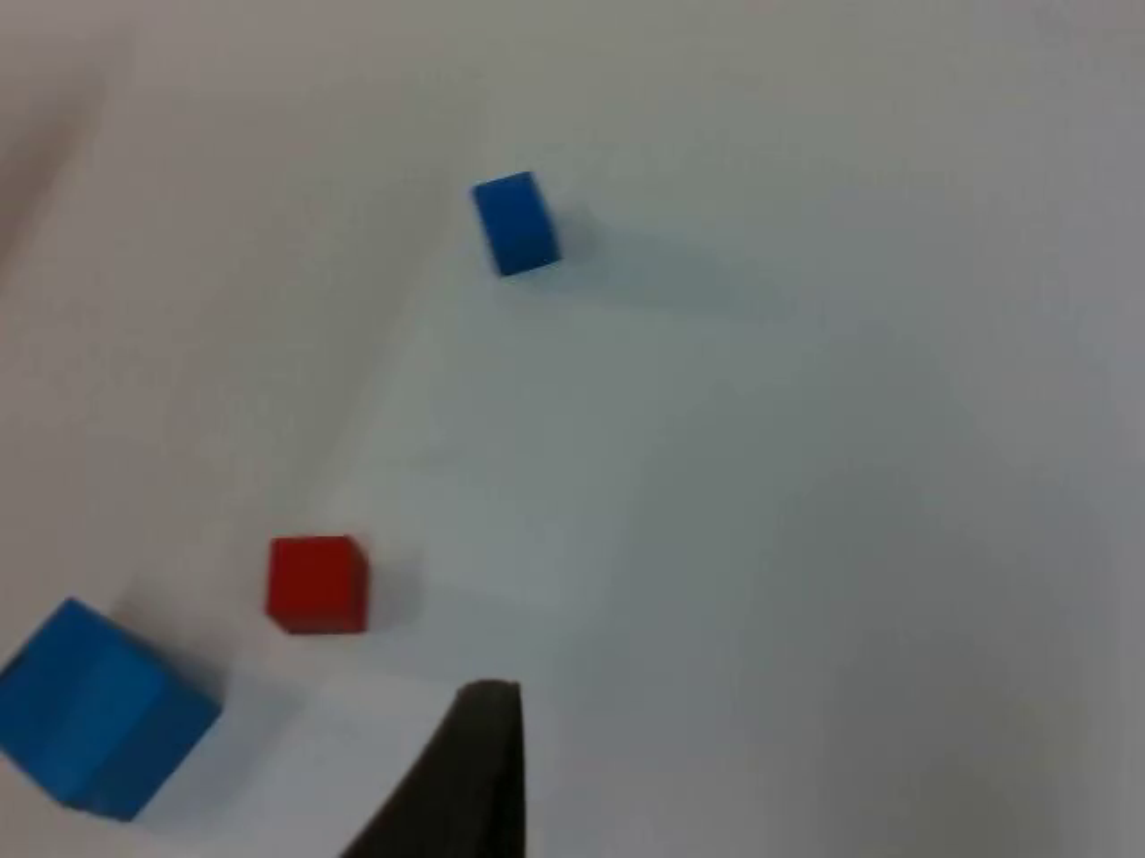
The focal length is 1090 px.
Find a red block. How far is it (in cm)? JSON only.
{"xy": [319, 581], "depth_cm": 38.2}
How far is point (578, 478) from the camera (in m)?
0.424
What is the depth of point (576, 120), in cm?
50.3
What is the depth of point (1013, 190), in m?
0.467
